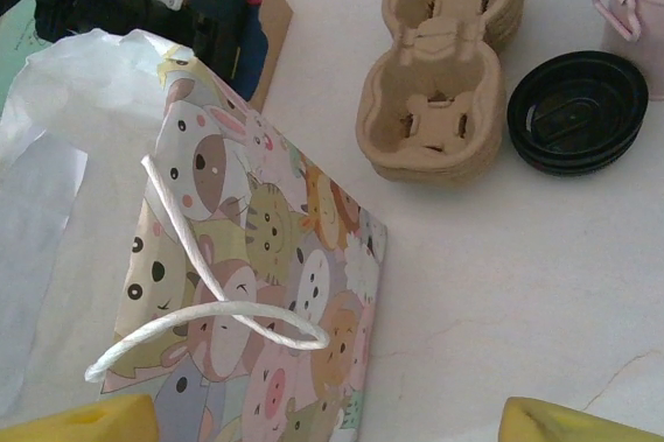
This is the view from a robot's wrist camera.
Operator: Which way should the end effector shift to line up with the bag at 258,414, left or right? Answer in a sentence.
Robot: For alignment with the bag at 258,414, the direction of travel is left.
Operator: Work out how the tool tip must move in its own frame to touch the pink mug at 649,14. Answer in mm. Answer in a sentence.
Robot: It's 198 mm to the right, 78 mm up and 250 mm forward.
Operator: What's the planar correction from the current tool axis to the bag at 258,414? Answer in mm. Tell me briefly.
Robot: You'd move 34 mm to the left and 104 mm down.
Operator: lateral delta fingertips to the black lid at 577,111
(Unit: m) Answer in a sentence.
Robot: Laterally, the black lid at 577,111 lies away from the gripper tips by 0.189 m to the right.
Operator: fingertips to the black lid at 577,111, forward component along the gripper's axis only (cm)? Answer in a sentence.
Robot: The gripper's remaining advance to be level with the black lid at 577,111 is 28.9 cm.
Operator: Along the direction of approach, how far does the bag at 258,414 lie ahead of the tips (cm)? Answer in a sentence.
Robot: In the gripper's forward direction, the gap from the tips to the bag at 258,414 measures 10.1 cm.
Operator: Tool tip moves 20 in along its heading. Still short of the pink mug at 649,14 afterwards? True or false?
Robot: false
